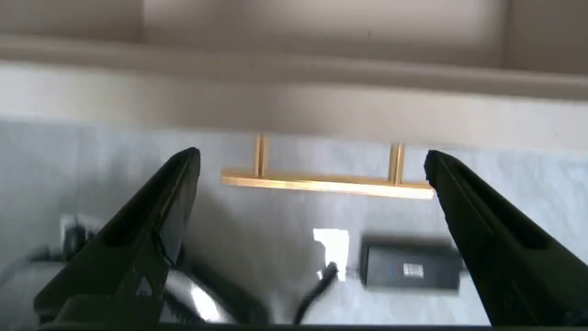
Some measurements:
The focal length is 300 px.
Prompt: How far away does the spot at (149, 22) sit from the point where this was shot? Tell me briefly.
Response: Roughly 27.4 cm from the viewpoint.

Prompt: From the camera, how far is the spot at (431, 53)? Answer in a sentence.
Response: Its depth is about 27.9 cm.

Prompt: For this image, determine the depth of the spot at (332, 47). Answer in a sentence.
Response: That's 28.1 cm.

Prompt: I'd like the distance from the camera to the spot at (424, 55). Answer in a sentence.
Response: Its depth is about 27.9 cm.

